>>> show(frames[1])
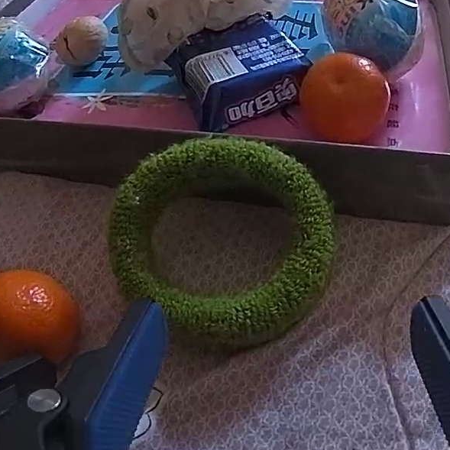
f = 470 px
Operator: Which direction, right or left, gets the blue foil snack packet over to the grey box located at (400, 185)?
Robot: Right
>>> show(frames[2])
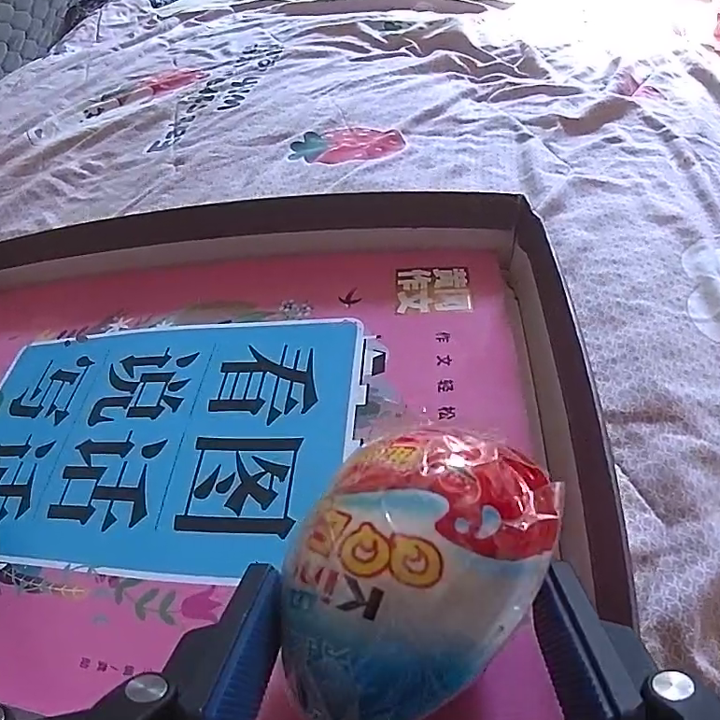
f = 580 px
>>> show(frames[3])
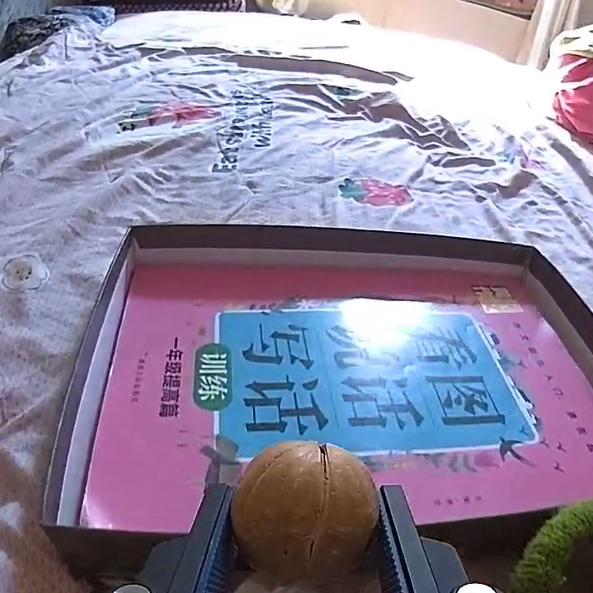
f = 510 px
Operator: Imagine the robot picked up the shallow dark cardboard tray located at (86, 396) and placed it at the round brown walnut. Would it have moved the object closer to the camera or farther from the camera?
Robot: Closer
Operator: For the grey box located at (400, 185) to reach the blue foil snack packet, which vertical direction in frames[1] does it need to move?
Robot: Up
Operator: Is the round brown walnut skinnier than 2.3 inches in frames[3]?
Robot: Yes
